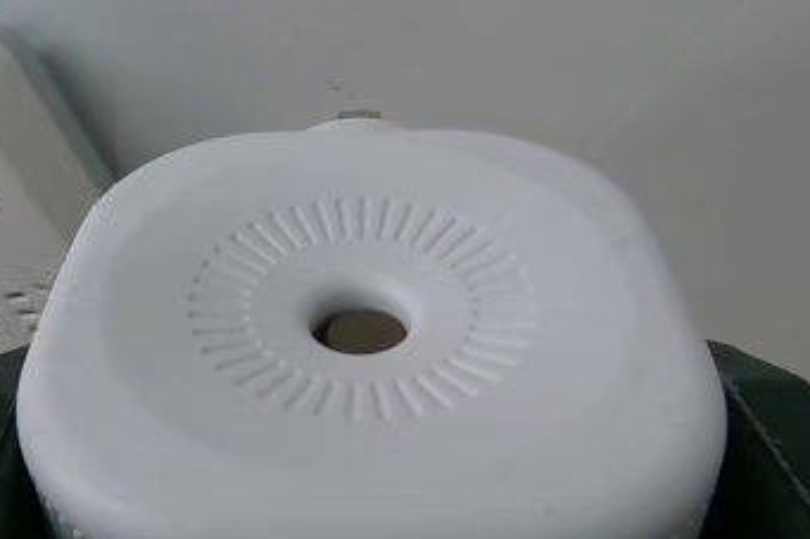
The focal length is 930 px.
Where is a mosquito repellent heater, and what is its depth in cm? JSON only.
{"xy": [371, 400], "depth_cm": 7.1}
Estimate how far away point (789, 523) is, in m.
0.066
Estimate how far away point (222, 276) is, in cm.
8.3
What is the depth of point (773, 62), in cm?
16.6
